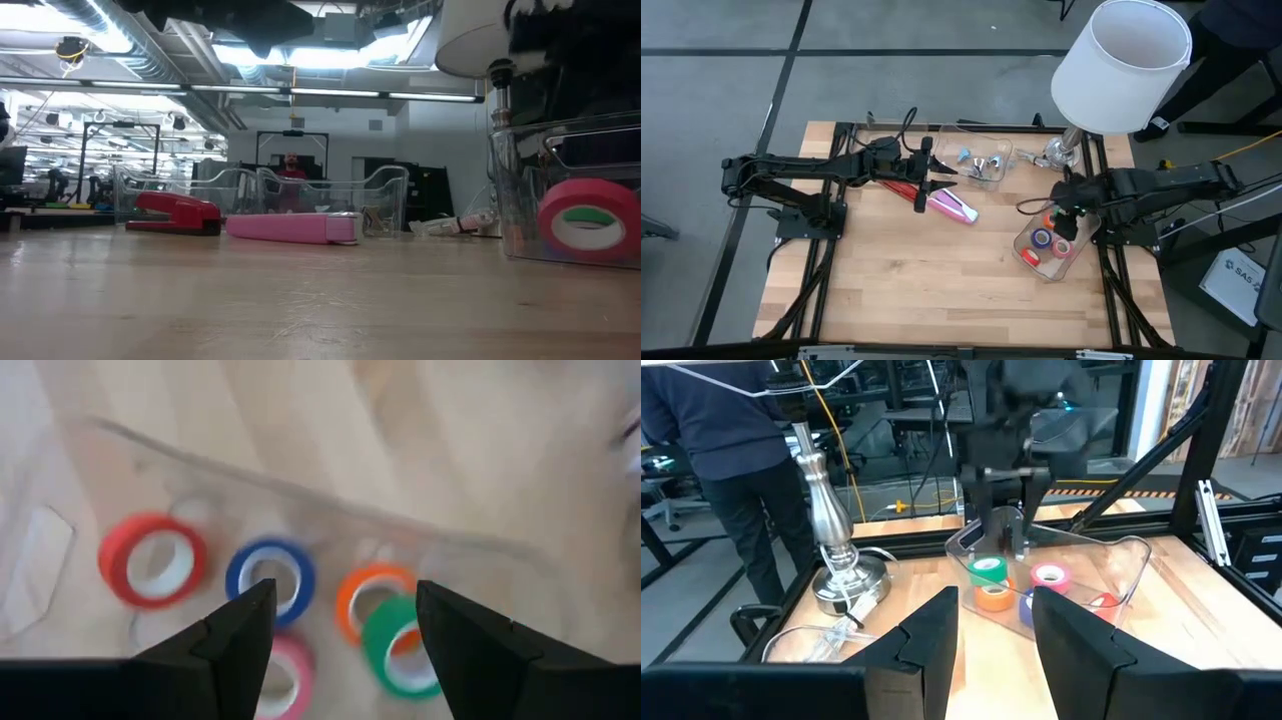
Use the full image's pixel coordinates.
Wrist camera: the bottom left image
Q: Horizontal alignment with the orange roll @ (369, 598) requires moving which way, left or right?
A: right
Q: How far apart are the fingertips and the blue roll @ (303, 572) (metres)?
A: 0.106
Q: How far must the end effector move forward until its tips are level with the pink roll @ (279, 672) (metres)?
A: 0.096
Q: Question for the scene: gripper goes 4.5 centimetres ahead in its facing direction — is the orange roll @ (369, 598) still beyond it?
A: yes
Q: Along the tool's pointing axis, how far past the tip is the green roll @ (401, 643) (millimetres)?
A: 64
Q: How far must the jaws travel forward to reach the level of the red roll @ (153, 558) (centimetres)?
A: 13.3
